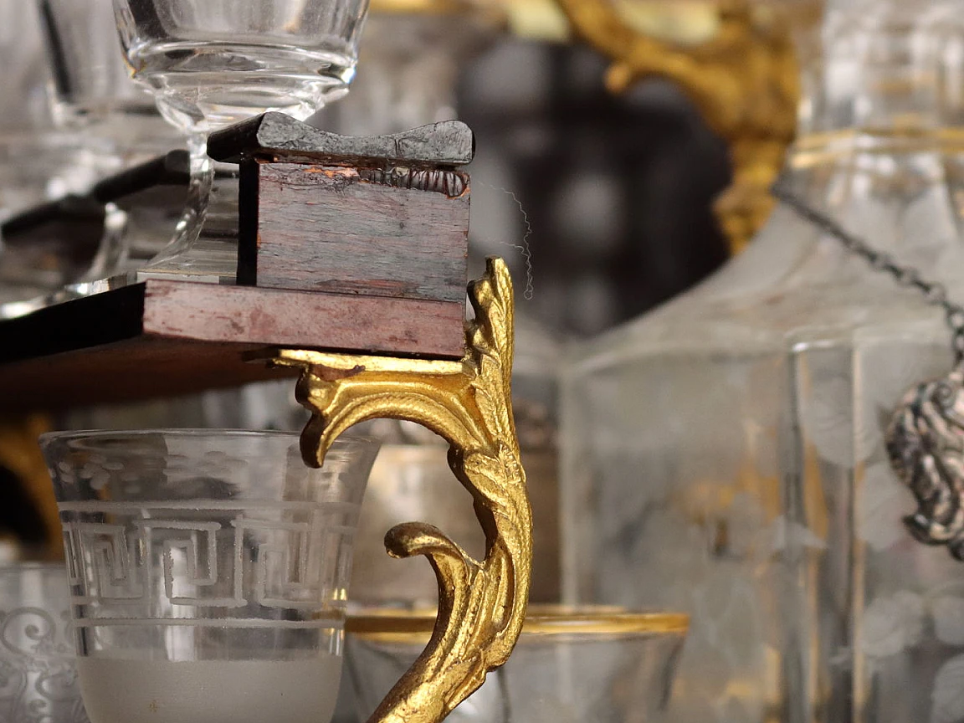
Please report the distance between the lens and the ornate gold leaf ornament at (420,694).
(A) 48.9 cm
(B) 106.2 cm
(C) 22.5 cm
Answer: (A) 48.9 cm
